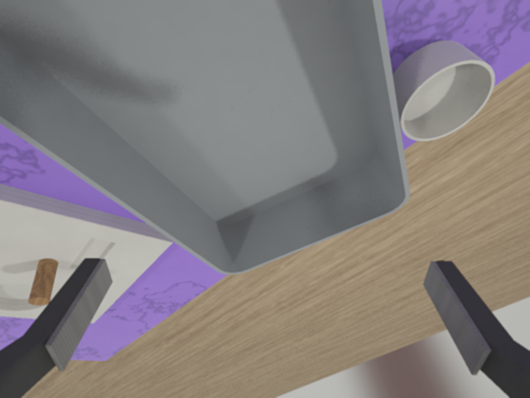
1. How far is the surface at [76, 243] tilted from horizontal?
0°
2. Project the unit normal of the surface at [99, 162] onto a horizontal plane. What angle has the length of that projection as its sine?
90°
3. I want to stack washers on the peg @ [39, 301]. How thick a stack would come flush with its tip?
3.0 centimetres
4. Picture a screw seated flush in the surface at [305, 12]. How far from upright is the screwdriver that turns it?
0°
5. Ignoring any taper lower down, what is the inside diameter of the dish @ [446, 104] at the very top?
4.8 centimetres
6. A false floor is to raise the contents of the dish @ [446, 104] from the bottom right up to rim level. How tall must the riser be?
1.7 centimetres
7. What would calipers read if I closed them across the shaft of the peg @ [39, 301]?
1.2 centimetres
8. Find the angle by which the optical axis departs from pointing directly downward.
51°
